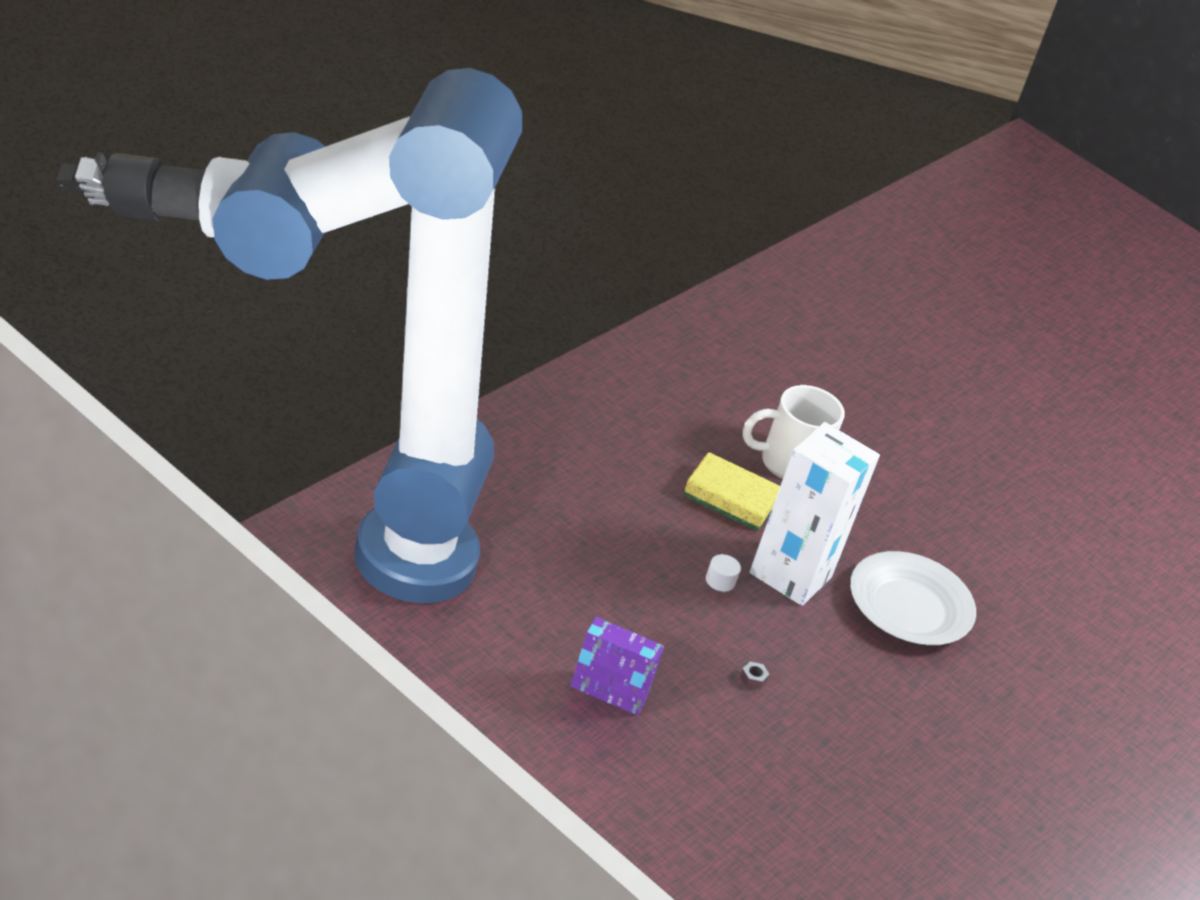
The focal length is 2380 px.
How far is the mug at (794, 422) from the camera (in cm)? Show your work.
True span ≈ 10.4 cm
Edge pixels: (763, 450), (828, 393)
Apparent span = √((828 - 763)² + (450 - 393)²) = 86 px
Depth = focal length × true span / apparent span = 2380 × 10.4 / 86 = 287.8 cm
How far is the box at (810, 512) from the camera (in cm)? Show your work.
True span ≈ 9.0 cm
Edge pixels: (776, 499), (850, 528)
Apparent span = √((850 - 776)² + (528 - 499)²) = 79 px
Depth = focal length × true span / apparent span = 2380 × 9.0 / 79 = 271.1 cm
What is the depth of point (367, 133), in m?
2.28
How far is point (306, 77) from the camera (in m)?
4.86
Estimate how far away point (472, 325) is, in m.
2.36
